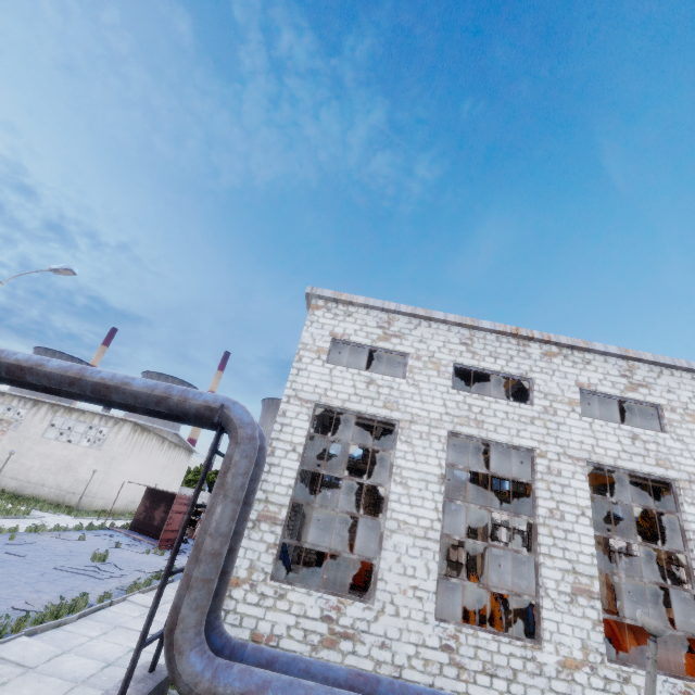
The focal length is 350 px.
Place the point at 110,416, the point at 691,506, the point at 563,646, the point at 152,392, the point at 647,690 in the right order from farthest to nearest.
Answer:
1. the point at 110,416
2. the point at 691,506
3. the point at 563,646
4. the point at 152,392
5. the point at 647,690

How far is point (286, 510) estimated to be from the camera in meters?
10.2

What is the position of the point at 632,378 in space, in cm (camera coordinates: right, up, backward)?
(1036, -113, -1263)

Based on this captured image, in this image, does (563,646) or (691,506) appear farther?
(691,506)

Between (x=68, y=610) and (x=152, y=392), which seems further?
(x=68, y=610)

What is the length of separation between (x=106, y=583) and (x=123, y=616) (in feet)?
11.3

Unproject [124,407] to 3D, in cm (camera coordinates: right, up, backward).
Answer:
(-514, -139, -801)

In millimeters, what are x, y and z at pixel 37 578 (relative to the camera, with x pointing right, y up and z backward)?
(-10121, -7533, -11344)

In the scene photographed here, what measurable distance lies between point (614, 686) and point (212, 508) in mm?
11038

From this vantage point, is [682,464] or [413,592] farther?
[682,464]

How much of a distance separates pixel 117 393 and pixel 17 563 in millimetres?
11197

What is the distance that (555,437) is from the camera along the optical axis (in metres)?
11.5

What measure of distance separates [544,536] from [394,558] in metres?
4.48

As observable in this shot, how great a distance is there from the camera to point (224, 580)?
660cm

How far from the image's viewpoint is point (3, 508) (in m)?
20.2

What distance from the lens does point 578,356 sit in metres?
12.9

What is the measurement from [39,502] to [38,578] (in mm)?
19042

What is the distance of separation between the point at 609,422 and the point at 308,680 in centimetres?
1168

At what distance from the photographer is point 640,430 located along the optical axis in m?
11.8

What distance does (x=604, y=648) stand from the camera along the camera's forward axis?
29.8 ft

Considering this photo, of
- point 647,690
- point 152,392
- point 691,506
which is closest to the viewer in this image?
point 647,690

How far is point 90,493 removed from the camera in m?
29.2

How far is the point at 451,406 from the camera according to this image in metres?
11.8
